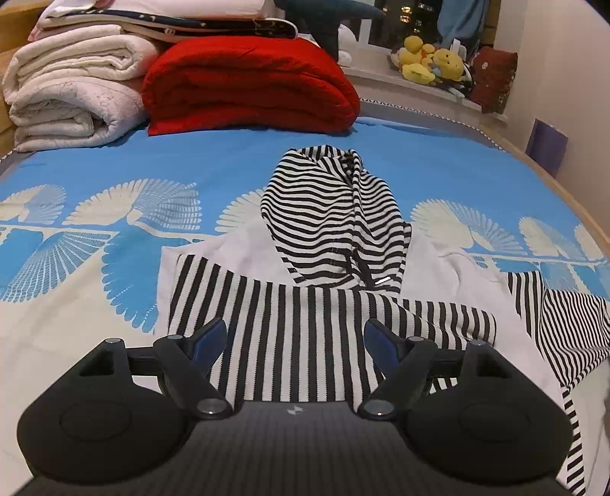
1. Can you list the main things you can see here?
I can see a striped garment, a bed with a patterned cover, folded bedding, plush toys, a reddish cushion, and a black two-fingered gripper.
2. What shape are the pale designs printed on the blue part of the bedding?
They are shaped like open fans or scalloped shells.
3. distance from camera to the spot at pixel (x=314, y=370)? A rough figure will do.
The depth of the spot at pixel (x=314, y=370) is 25 cm.
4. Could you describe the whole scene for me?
A black gripper reaches over a bed where a black-and-white striped garment is spread out on a blue and cream patterned cover. Folded blankets and quilts are stacked at the back left. Behind the bed, yellow plush toys and a reddish cushion sit on a ledge by a window.
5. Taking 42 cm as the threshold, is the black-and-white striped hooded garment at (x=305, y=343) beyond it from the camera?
no
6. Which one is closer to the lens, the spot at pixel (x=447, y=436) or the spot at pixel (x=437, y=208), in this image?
Between the spot at pixel (x=447, y=436) and the spot at pixel (x=437, y=208), the one closer to the camera is the spot at pixel (x=447, y=436).
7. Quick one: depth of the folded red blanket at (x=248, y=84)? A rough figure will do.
By my estimate, the folded red blanket at (x=248, y=84) is 58 cm from the camera.
